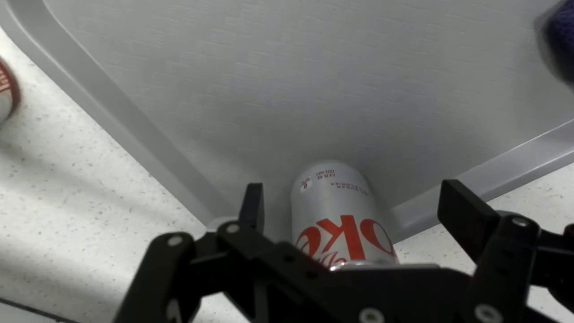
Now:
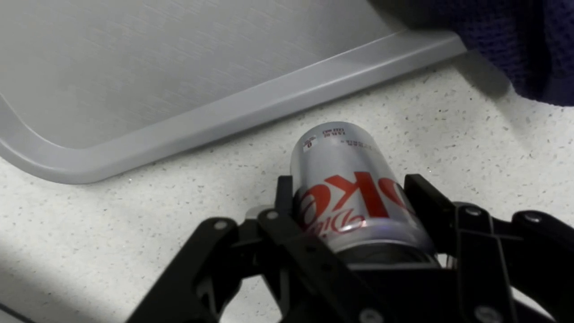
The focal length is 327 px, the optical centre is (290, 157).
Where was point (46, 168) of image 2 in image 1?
hidden
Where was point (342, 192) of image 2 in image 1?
moved
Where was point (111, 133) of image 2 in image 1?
hidden
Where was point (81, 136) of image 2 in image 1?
hidden
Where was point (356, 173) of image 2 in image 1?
moved
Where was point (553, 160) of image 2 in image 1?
out of view
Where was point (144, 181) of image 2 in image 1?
hidden
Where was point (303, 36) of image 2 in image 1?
[511, 127]
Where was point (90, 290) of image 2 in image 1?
out of view
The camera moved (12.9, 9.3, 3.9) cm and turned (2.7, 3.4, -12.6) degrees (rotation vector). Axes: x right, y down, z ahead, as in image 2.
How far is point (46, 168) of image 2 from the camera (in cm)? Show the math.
In image 1: hidden, so can't triangulate
Estimated depth: about 22.3 cm
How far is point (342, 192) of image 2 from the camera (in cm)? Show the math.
In image 1: it moved, so can't triangulate
Estimated depth: about 13.7 cm
